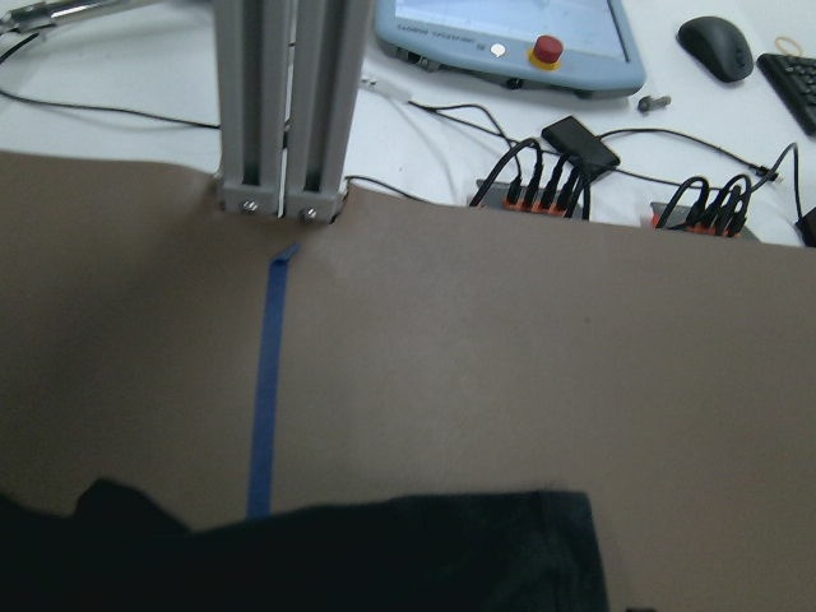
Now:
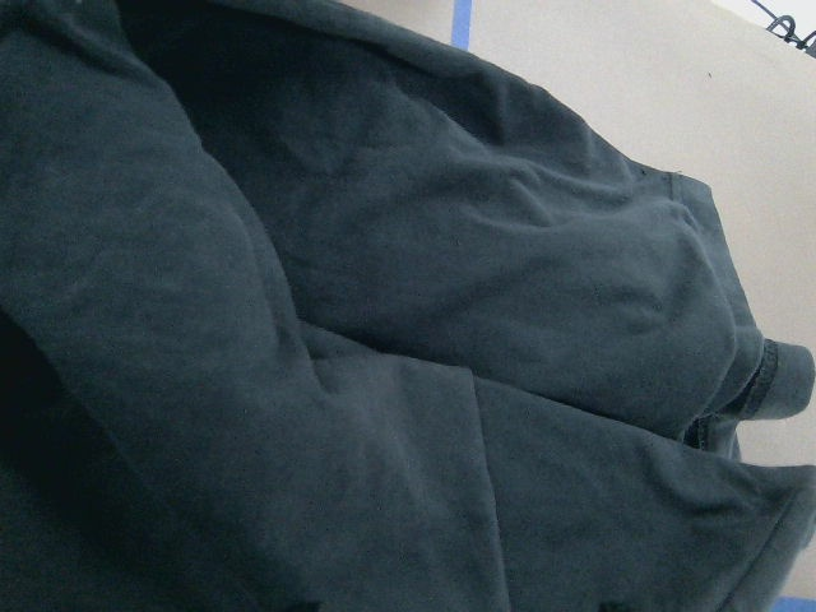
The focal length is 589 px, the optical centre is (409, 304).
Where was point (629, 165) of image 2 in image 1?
[468, 529]
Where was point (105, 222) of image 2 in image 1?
out of view
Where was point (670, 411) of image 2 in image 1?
out of view
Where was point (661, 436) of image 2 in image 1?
out of view
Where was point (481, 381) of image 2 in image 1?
out of view
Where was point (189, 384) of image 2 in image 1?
out of view
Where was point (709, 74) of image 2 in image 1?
[587, 319]
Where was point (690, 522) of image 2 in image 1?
out of view
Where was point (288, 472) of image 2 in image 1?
out of view
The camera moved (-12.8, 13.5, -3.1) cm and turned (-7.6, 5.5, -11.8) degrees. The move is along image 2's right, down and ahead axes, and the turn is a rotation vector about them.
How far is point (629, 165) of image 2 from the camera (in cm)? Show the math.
Same point in image 1: (468, 529)
Lens distortion: small
With the camera's turn undone = (468, 529) rotated by (7.6, -5.5, 11.8) degrees = (373, 445)
Shift in y = 445 - 165 = 280 px
Pixels from centre = 445 - 304 = 141 px
Depth = (focal length * move down - pixels from centre * move ahead) / shift = (589 * 13.5 - 141 * (-3.1)) / 280 = (7951.5 - (-437.1)) / 280 = 8388.6 / 280 = 30.0 cm
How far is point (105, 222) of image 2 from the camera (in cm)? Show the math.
Same point in image 1: out of view, so can't triangulate
Depth ~ 14.0 cm
